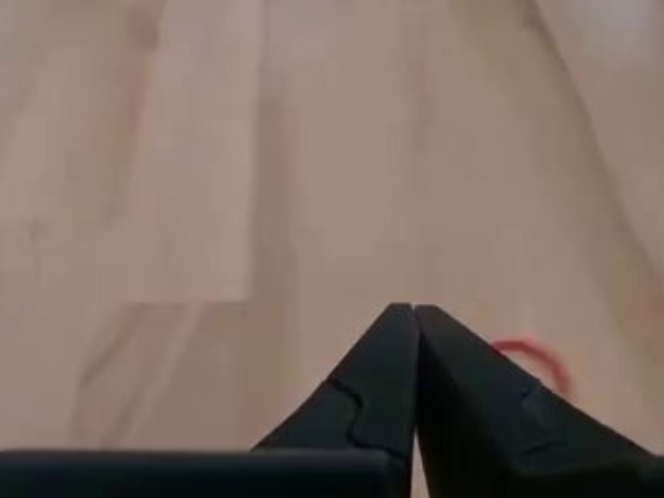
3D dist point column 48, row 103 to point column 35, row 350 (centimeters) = 11
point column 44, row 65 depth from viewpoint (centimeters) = 27
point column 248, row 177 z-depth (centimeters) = 23
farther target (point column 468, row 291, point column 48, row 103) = point column 48, row 103
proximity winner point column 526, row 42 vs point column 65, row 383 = point column 65, row 383
